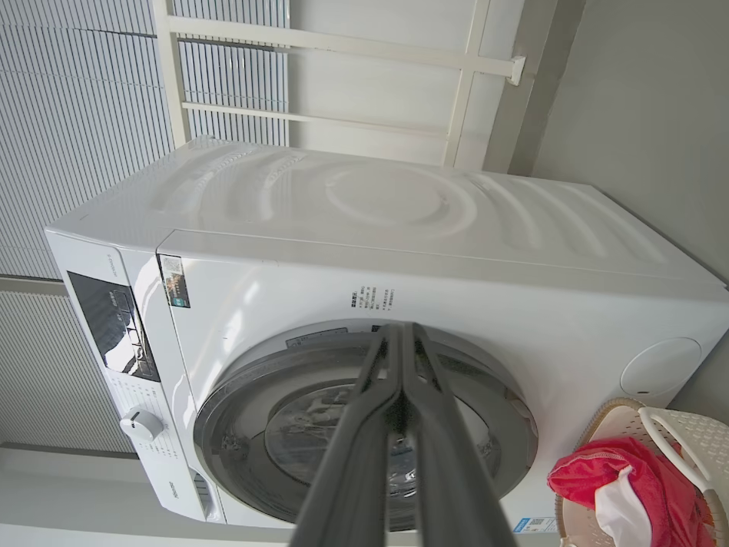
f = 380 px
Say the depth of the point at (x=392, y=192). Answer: 59.4 centimeters.
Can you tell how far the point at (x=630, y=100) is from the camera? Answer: 65.2 centimeters.
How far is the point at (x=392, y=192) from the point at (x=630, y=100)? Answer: 48.6 centimeters.
